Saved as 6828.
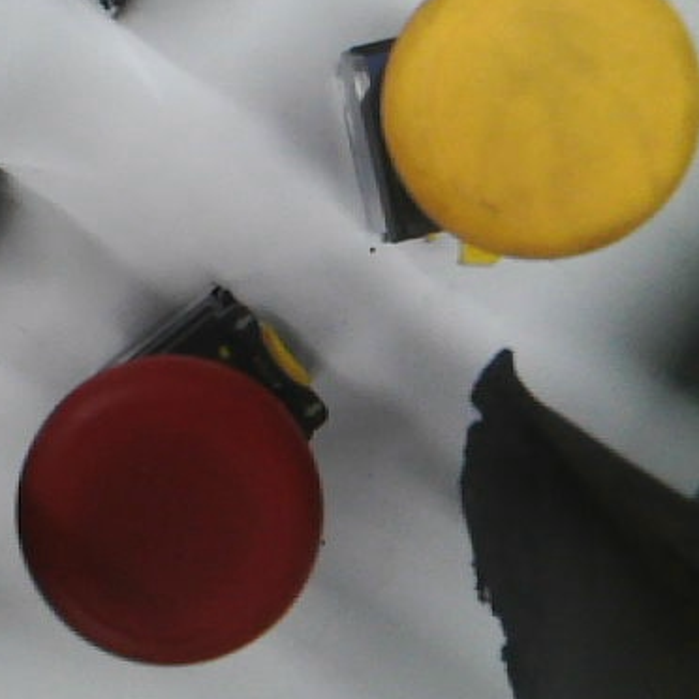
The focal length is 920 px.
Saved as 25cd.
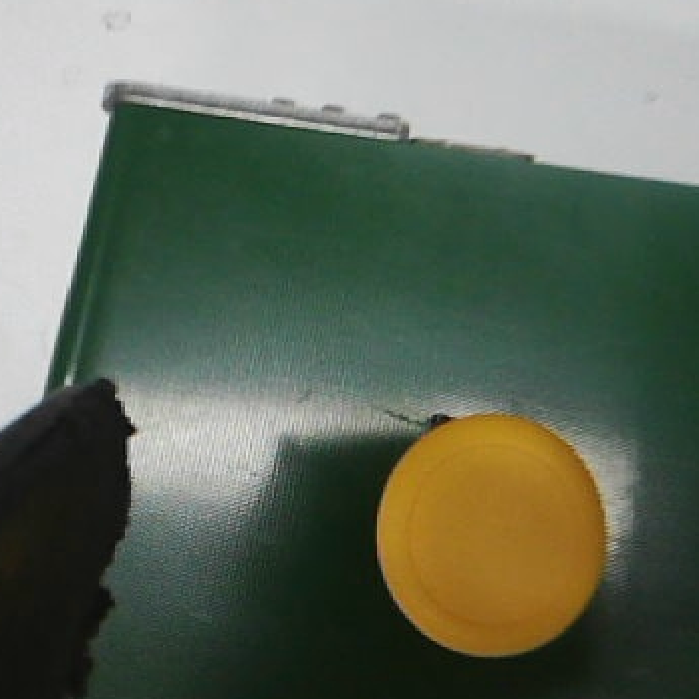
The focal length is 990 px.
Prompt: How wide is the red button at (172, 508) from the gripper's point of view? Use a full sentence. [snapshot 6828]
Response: Side to side, the width of the red button at (172, 508) is about 1.5in.

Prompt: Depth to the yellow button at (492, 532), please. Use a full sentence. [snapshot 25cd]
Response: The range from the camera to the yellow button at (492, 532) is 6.2in.

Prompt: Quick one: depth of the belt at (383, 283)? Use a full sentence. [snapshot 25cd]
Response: The camera sees the belt at (383, 283) at a depth of 9.6in.

